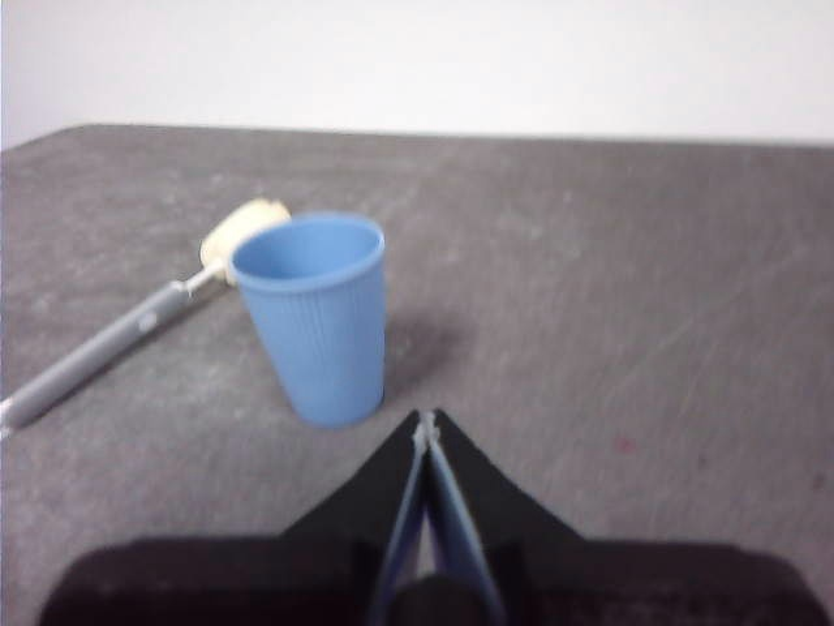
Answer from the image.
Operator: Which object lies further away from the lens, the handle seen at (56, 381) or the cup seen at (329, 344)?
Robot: handle
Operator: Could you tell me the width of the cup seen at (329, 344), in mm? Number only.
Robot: 69
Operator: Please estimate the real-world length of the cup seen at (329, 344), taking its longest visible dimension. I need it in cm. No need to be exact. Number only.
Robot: 12
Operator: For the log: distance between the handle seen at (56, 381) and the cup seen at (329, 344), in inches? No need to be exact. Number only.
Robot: 8
